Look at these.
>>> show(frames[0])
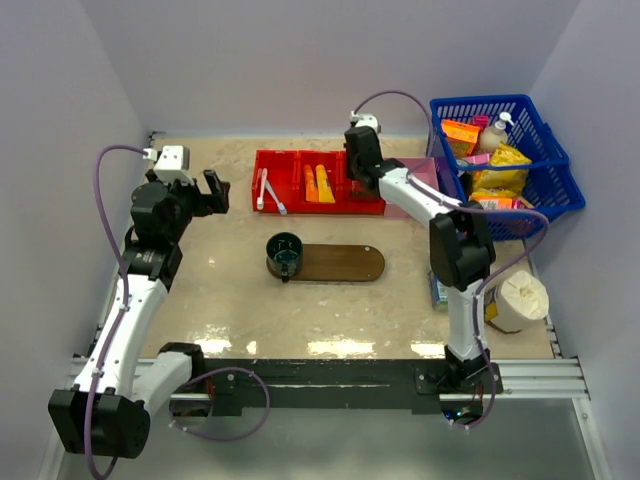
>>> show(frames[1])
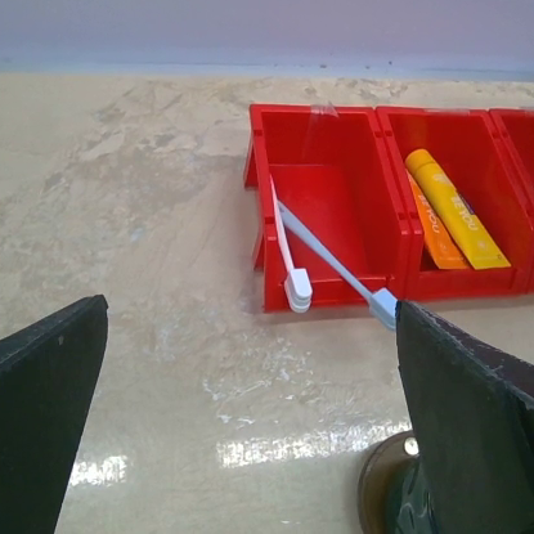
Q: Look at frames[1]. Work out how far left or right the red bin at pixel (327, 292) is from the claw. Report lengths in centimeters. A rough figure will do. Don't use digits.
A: Five centimetres right
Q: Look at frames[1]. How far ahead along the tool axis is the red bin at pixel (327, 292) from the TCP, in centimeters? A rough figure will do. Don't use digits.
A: Sixteen centimetres
